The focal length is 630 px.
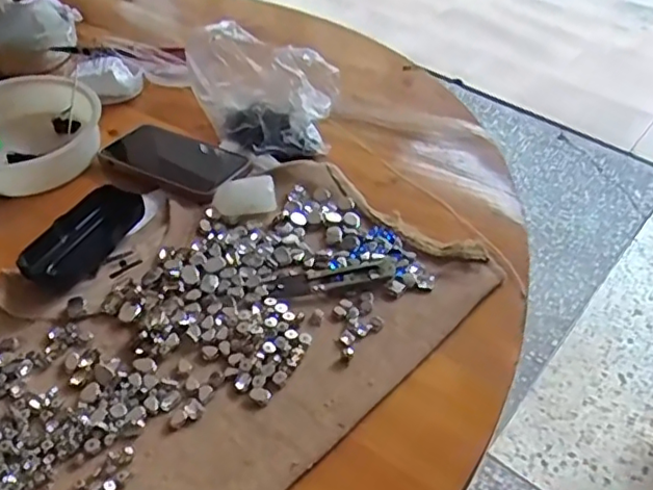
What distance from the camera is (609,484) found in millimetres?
1116

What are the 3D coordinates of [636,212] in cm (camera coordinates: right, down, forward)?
(76.2, -7.9, 153.8)

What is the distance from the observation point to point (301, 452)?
398 millimetres

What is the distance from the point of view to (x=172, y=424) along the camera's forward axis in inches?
16.12

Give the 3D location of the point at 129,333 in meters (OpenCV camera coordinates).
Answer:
(-0.143, 0.064, 0.456)

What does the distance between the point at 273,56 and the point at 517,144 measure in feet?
4.31

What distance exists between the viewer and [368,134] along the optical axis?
65.5 centimetres

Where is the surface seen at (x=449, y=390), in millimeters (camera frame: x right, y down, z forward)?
(86, 101, 436)

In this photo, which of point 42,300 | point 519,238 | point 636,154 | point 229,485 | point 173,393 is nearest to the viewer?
point 229,485

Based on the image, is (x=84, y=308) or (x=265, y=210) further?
(x=265, y=210)

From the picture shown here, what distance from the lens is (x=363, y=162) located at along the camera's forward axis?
1.993 ft

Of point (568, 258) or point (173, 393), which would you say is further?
point (568, 258)

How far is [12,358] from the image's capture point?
437 mm

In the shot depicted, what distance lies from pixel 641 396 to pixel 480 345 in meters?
0.95

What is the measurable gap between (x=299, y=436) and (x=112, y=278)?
8.09 inches

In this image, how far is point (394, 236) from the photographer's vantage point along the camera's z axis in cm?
53.0

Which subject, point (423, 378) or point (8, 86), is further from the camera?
point (8, 86)

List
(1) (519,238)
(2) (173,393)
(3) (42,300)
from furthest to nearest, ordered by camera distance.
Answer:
(1) (519,238)
(3) (42,300)
(2) (173,393)

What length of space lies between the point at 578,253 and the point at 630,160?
12.34 inches

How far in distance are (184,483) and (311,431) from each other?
8.4cm

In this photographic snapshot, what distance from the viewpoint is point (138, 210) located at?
525 mm

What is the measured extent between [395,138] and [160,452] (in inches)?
15.48

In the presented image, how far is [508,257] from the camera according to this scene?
52.2 cm
